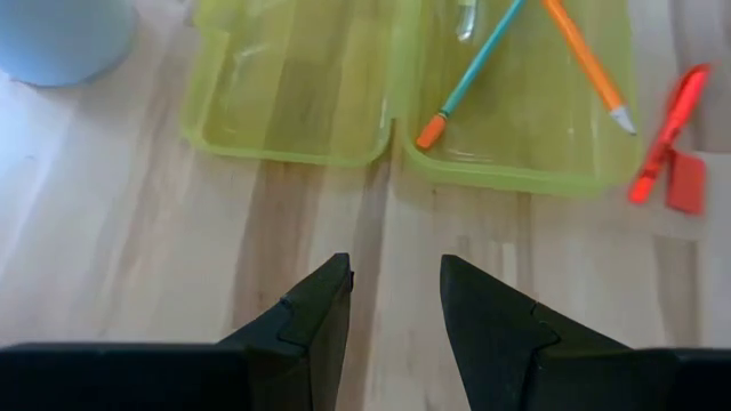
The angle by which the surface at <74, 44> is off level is 90°.
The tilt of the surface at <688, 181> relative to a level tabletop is 1°.
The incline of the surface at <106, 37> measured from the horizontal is 88°.
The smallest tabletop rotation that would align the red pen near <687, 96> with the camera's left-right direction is 57°.
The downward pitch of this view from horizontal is 72°.
